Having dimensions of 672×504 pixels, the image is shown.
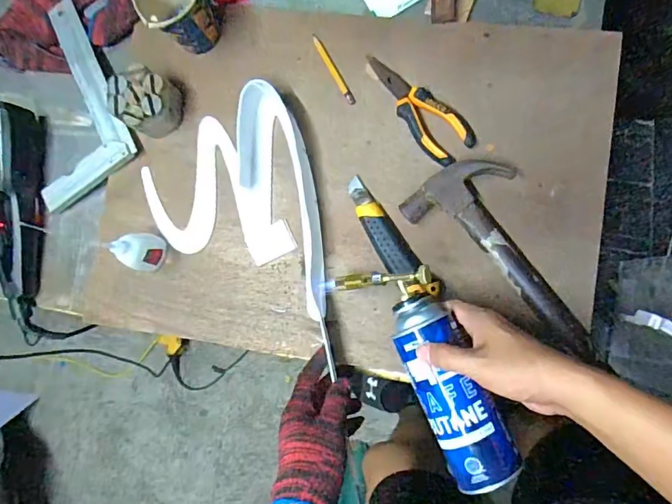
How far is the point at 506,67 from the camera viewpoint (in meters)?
0.533

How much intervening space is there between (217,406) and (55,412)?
0.493m

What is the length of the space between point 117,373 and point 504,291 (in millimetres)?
1236

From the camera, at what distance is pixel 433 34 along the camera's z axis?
558 millimetres

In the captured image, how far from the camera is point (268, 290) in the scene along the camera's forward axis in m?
0.574

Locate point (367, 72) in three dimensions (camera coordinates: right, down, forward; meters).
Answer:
(0.039, -0.216, 0.566)

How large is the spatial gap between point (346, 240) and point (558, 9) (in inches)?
14.59

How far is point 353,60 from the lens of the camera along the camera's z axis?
22.49 inches

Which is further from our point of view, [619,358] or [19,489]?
[19,489]

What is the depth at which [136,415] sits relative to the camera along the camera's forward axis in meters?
1.408

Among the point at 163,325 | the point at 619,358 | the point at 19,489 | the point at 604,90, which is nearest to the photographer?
the point at 604,90

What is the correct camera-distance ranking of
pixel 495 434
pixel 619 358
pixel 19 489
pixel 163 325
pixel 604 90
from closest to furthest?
pixel 495 434 → pixel 604 90 → pixel 163 325 → pixel 619 358 → pixel 19 489

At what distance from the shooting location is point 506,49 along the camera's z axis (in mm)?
534

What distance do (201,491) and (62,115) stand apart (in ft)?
3.678

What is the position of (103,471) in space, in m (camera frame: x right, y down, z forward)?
(-0.683, 0.646, 1.426)

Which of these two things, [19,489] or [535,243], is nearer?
[535,243]

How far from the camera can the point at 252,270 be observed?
58.1 centimetres

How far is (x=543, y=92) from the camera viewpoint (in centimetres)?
52.1

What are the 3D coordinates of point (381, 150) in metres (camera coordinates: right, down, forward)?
(0.054, -0.121, 0.559)

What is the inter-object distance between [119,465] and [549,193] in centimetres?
143.0

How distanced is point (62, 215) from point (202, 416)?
2.986 ft

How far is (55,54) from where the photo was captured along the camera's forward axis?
26.24 inches

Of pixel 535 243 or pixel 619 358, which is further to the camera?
pixel 619 358
